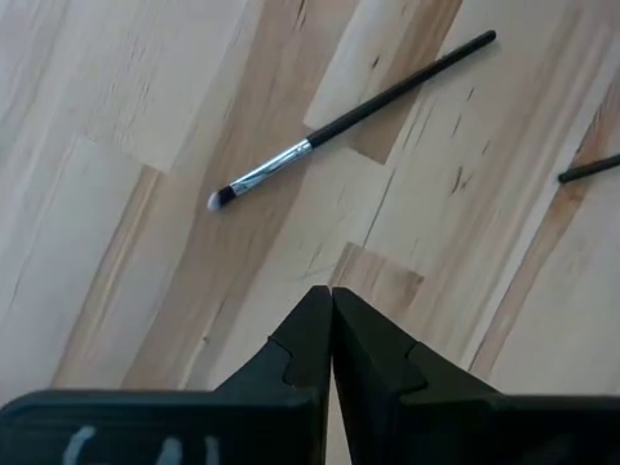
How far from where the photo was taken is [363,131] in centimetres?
19.7

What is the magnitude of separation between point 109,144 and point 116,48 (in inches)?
1.61

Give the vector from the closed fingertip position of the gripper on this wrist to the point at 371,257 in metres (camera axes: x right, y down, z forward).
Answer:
(0.023, -0.008, 0.095)

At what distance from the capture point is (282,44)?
0.188 metres

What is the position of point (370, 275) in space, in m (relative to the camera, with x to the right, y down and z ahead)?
(0.029, 0.021, 0.206)

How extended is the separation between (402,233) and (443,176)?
34 millimetres

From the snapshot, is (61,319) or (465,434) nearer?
(465,434)

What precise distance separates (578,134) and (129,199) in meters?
0.221

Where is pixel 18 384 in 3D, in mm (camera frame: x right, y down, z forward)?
(-134, 70, 186)

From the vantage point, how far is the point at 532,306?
0.221 meters

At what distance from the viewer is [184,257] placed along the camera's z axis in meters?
0.191

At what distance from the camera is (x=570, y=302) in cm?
22.4

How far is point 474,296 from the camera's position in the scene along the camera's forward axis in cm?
21.5

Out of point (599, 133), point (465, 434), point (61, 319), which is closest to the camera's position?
point (465, 434)

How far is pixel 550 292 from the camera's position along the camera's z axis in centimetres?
22.1

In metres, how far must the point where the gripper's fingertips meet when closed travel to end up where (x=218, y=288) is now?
0.099

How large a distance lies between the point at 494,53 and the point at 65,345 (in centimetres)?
24.4

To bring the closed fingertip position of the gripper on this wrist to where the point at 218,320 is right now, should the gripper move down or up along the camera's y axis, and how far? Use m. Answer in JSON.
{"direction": "down", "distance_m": 0.022}

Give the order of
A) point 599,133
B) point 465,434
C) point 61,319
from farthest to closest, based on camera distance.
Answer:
point 599,133 → point 61,319 → point 465,434

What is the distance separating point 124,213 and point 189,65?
72 mm

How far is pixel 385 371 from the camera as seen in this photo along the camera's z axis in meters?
0.065

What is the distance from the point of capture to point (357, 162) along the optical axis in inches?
7.82

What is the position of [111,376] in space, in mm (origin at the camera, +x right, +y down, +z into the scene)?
(-93, 68, 192)

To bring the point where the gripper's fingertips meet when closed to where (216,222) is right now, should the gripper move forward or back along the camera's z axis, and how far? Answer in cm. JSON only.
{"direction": "forward", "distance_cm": 8.2}

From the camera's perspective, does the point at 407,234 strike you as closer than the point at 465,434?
No

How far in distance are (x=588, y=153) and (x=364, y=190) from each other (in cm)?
11.9

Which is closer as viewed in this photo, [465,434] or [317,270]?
[465,434]
